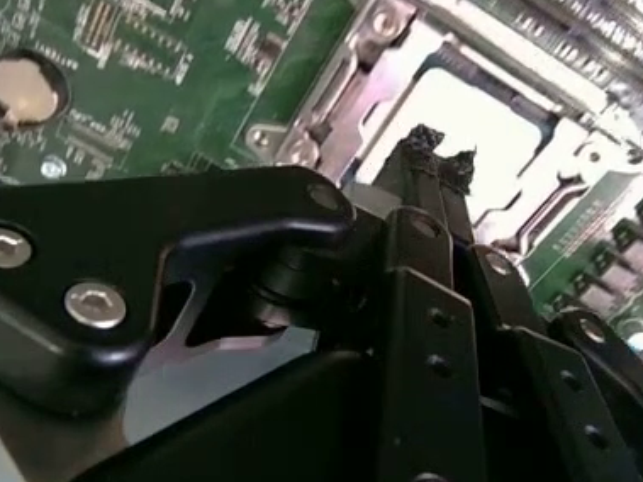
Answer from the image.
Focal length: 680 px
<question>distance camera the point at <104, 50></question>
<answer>0.195 meters</answer>
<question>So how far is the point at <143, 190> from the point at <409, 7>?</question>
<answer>0.104 meters</answer>
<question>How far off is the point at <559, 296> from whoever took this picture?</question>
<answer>0.219 meters</answer>
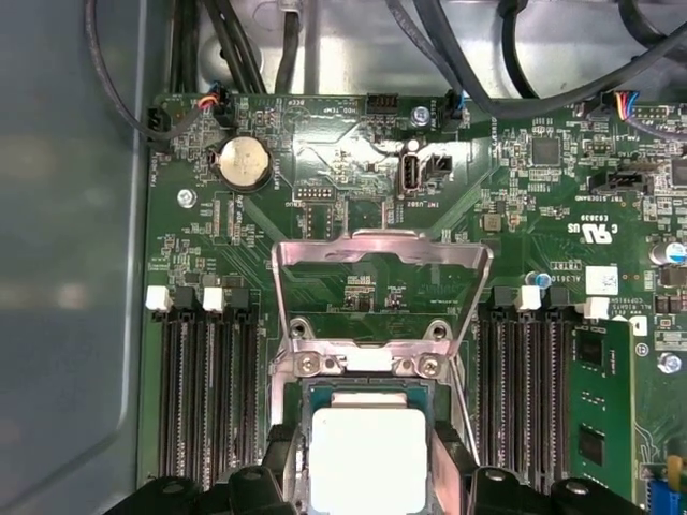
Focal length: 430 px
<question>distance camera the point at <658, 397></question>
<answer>0.168 meters</answer>
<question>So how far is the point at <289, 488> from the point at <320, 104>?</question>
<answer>0.140 meters</answer>
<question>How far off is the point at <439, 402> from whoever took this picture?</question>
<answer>0.165 meters</answer>
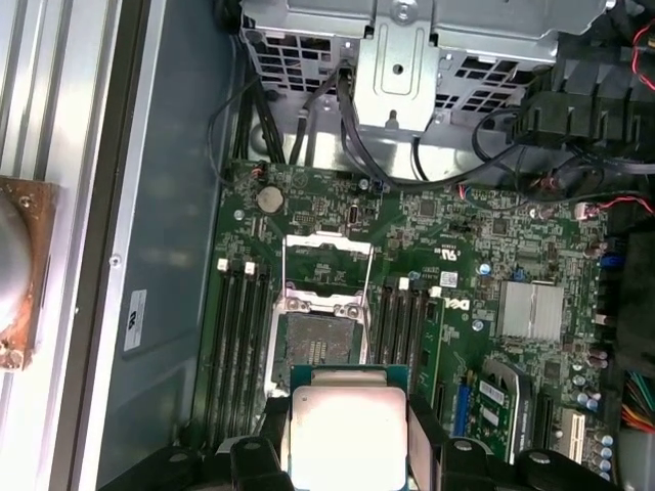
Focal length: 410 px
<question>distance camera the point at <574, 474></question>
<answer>0.097 meters</answer>
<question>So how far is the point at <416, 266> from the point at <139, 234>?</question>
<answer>0.201 meters</answer>
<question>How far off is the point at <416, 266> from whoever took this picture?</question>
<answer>0.316 meters</answer>
